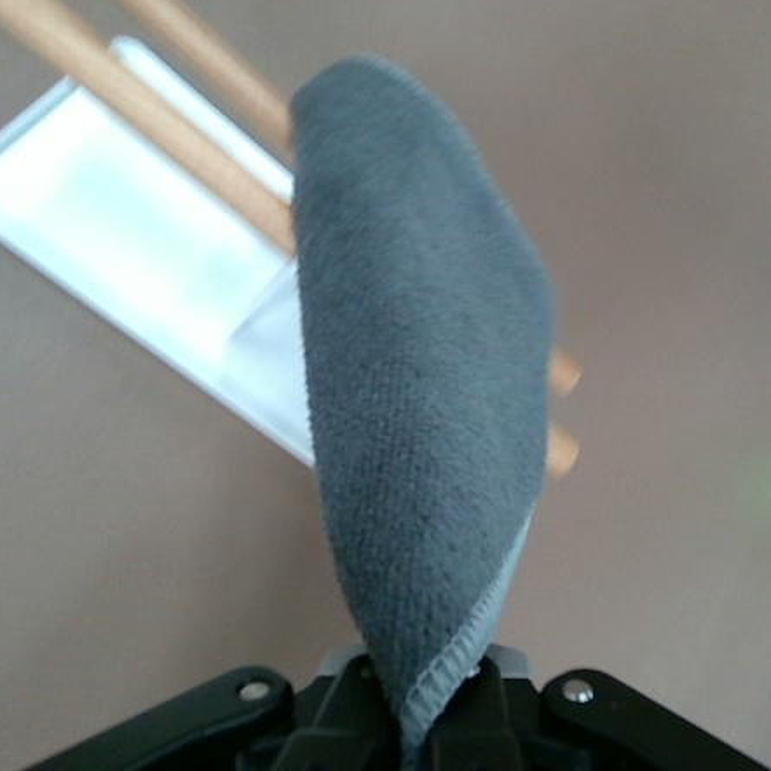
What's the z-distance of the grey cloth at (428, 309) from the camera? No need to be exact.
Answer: Close to 14 cm.
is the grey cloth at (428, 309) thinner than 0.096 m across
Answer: yes
